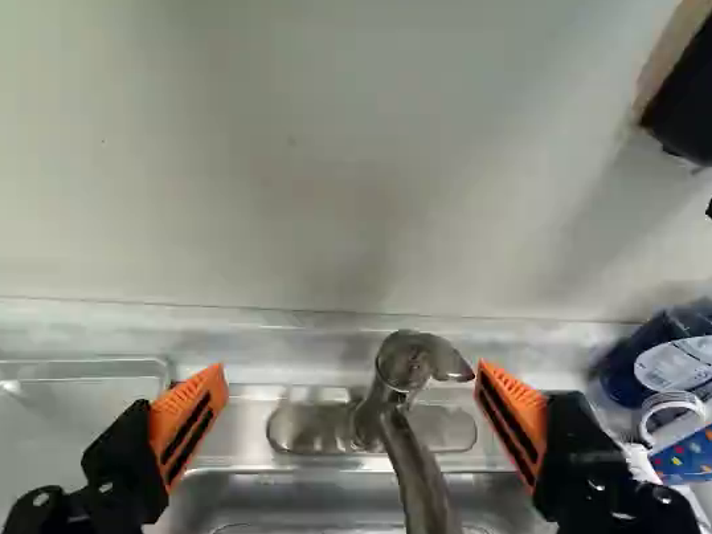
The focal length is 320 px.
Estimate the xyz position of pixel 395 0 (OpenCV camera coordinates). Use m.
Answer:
(0.021, -0.144, 0.186)

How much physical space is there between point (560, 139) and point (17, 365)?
2.005 ft

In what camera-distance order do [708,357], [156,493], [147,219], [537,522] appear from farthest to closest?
1. [537,522]
2. [708,357]
3. [147,219]
4. [156,493]

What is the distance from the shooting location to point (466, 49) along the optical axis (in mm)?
203

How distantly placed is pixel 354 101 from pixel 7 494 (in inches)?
19.03

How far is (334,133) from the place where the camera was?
23.4 centimetres

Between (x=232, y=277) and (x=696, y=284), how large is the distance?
1.738 feet

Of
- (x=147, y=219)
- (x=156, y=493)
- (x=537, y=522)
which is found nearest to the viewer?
(x=156, y=493)

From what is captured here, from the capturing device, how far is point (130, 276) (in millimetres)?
325

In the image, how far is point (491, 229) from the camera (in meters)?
0.304

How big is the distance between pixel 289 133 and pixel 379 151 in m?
0.066

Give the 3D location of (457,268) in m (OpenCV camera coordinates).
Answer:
(0.106, 0.002, 0.339)

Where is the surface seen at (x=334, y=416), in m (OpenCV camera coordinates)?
(-0.028, 0.186, 0.378)

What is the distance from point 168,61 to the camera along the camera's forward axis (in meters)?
0.198

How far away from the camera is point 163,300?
355 mm

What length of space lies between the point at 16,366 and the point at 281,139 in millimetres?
435

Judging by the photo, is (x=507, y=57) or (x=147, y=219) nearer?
(x=507, y=57)

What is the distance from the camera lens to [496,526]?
455 mm

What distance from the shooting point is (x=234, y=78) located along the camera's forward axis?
20.7 cm

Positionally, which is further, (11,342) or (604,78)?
(11,342)

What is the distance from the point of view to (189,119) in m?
0.223

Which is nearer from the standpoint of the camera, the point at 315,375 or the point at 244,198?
the point at 244,198

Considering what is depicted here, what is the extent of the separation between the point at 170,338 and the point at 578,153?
0.440 m
